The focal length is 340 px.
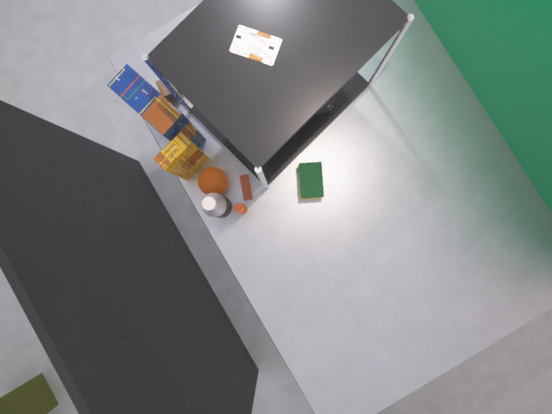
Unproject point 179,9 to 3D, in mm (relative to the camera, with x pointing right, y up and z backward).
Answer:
(-512, 1042, -1776)

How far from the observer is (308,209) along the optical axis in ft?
2.969

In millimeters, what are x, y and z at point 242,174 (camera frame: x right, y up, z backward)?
(-90, 86, -901)

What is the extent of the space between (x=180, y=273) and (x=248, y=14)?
1.060 meters

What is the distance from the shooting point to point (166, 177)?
5.675ft

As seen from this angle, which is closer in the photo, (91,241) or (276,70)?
(276,70)

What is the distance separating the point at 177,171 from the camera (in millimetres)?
795

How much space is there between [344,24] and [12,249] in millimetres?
761

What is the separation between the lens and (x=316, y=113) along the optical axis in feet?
2.974

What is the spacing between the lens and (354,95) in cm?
90.7

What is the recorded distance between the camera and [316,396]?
0.879 metres

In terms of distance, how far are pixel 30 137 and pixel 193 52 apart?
609 millimetres

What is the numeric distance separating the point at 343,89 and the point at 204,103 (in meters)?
0.447

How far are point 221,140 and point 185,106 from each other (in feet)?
0.404

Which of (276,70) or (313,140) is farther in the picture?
(313,140)

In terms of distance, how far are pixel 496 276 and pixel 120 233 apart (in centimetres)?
111.5

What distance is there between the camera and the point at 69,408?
1.678 meters

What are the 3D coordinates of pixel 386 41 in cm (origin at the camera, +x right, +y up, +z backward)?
(20.2, 30.4, -61.6)

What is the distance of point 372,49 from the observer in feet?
2.020

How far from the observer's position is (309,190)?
86.8cm

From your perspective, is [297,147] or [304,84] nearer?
[304,84]
